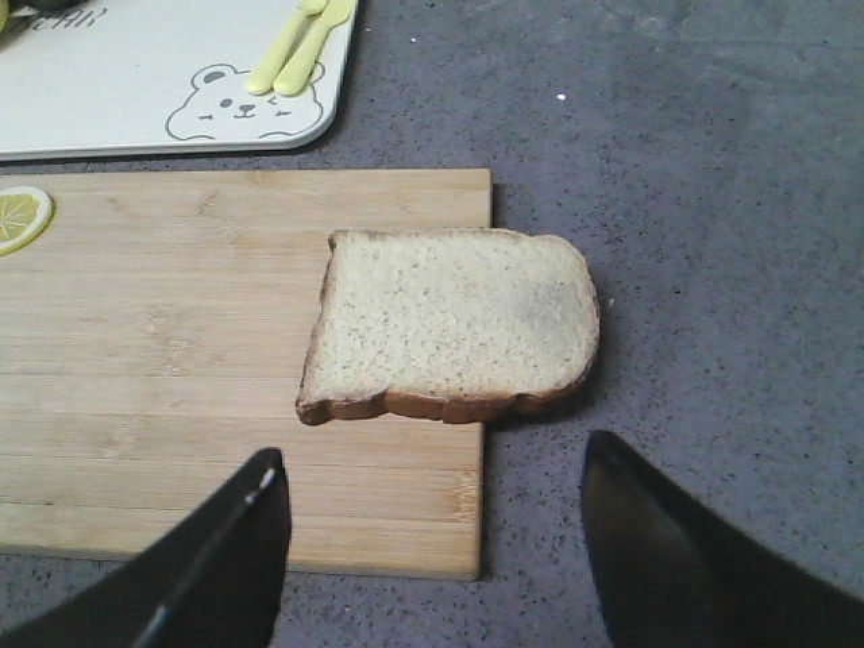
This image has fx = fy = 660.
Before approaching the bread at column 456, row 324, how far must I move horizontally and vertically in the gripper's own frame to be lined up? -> 10 millimetres right and 48 millimetres down
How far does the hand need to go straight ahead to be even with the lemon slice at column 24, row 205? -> about 309 millimetres
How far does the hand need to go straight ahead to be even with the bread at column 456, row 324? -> about 198 millimetres
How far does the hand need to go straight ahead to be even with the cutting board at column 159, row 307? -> about 241 millimetres
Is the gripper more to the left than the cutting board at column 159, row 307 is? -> no
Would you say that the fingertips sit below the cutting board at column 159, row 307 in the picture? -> yes
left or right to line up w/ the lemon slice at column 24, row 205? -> left
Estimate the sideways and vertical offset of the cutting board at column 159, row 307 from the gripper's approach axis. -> 150 millimetres left and 56 millimetres down
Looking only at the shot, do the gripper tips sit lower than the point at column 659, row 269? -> yes
